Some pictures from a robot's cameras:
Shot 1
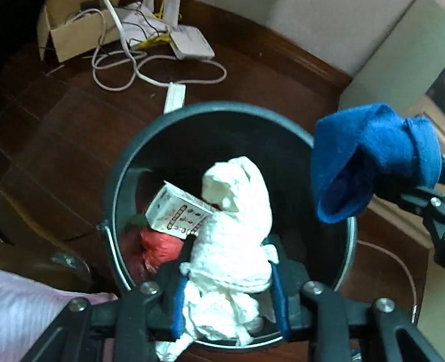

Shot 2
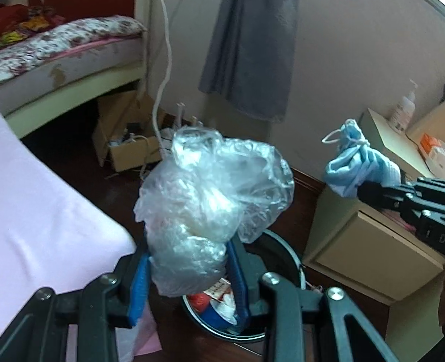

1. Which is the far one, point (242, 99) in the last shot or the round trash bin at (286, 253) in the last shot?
point (242, 99) in the last shot
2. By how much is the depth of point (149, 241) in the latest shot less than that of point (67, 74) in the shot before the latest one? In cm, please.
41.5
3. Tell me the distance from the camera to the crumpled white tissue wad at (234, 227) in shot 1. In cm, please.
10.1
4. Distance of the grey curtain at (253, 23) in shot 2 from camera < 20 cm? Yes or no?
no
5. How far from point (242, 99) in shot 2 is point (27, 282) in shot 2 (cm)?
67.0
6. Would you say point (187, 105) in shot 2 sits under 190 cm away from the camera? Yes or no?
yes
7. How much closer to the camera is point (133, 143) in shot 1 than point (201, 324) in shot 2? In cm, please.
7.9
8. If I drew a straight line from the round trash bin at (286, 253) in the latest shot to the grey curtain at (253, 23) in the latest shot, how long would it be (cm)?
59.0
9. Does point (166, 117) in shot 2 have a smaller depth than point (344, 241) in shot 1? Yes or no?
no
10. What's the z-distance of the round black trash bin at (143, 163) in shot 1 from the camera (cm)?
23.9
